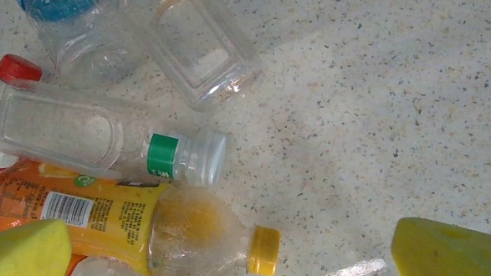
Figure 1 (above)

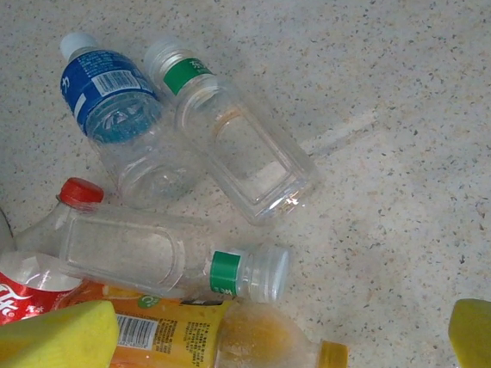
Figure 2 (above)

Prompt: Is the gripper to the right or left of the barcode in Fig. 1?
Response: right

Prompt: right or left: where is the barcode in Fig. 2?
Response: left

